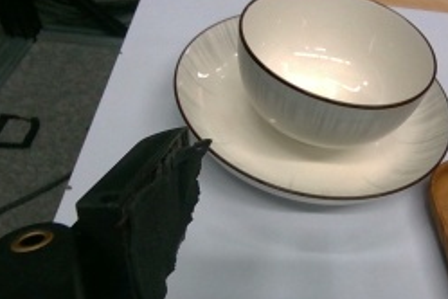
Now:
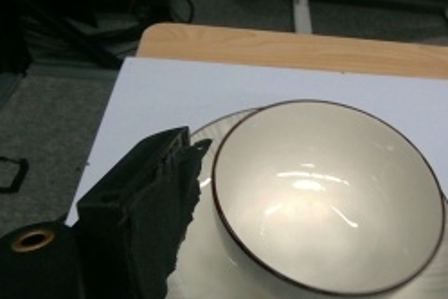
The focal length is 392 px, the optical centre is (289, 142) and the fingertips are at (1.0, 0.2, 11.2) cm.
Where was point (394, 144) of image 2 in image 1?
[395, 24]
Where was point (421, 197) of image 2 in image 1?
[415, 61]
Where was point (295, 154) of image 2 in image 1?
[308, 35]
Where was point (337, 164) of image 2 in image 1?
[344, 46]
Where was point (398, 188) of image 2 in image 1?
[396, 61]
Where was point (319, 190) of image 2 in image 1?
[328, 67]
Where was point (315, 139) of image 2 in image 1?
[325, 23]
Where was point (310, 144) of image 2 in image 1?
[321, 27]
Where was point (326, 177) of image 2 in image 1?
[334, 59]
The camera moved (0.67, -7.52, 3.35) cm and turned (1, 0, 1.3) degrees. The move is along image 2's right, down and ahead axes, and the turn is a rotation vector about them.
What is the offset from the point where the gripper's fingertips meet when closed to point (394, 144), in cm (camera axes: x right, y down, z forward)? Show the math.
Same point in image 1: (395, 24)
Lens distortion: small
Without the rotation = (395, 24) rotated by (-1, 0, -1.3) degrees = (392, 29)
Disparity in y = 29 − 144 = -115 px
Pixels from centre = 29 − 142 = -113 px
Depth = (focal length × move down − pixels from centre × move ahead) ÷ disparity = (392 × (-7.52) − (-113) × 3.35) ÷ (-115) = (-2947.84 − (-378.55)) ÷ (-115) = -2569.29 ÷ (-115) = 22.3 cm
Right of the camera = (x − centre x) × depth ÷ focal length = (394 − 289) × 22.3 ÷ 392 = 6.0 cm
Down from the camera = (y − centre y) × depth ÷ focal length = (144 − 142) × 22.3 ÷ 392 = 0.1 cm
Offset = (right, down, depth) − fingertips = (6.0, 0.1, 22.3) − (1.0, 0.2, 11.2) = (5.0, -0.1, 11.1) cm
Is that point where the fingertips would close? no
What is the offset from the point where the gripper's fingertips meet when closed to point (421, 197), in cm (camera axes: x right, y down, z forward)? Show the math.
Same point in image 1: (415, 61)
Lens distortion: small
Without the rotation = (415, 61) rotated by (-1, 0, -1.3) degrees = (413, 65)
Disparity in y = 65 − 197 = -132 px
Pixels from centre = 65 − 142 = -77 px
Depth = (focal length × move down − pixels from centre × move ahead) ÷ disparity = (392 × (-7.52) − (-77) × 3.35) ÷ (-132) = (-2947.84 − (-257.95)) ÷ (-132) = -2689.89 ÷ (-132) = 20.4 cm
Right of the camera = (x − centre x) × depth ÷ focal length = (421 − 289) × 20.4 ÷ 392 = 6.9 cm
Down from the camera = (y − centre y) × depth ÷ focal length = (197 − 142) × 20.4 ÷ 392 = 2.9 cm
Offset = (right, down, depth) − fingertips = (6.9, 2.9, 20.4) − (1.0, 0.2, 11.2) = (5.9, 2.7, 9.2) cm
Is that point where the fingertips would close? no
